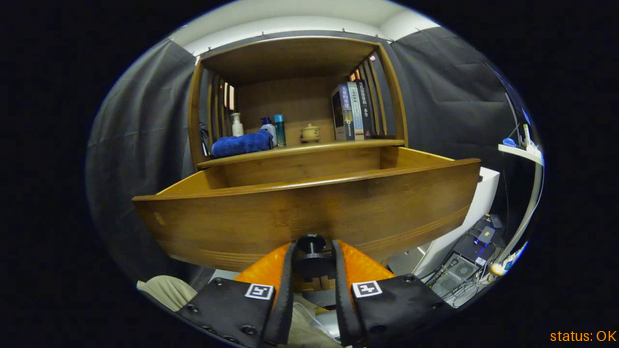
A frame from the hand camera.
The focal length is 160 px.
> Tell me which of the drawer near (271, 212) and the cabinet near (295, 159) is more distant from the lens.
The cabinet is farther.
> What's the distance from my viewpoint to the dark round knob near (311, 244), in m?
It's about 0.138 m away.
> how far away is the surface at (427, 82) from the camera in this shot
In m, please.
Roughly 0.754 m from the viewpoint.
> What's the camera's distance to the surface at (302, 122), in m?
Maybe 0.657 m.
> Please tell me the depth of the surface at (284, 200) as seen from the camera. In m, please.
Estimated at 0.135 m.
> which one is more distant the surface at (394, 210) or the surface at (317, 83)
The more distant is the surface at (317, 83).
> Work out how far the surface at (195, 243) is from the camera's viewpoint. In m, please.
I'd say 0.147 m.
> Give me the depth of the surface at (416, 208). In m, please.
0.155 m or so.
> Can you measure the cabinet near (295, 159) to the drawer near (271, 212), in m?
I get 0.327 m.
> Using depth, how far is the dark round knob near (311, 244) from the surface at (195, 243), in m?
Around 0.155 m.
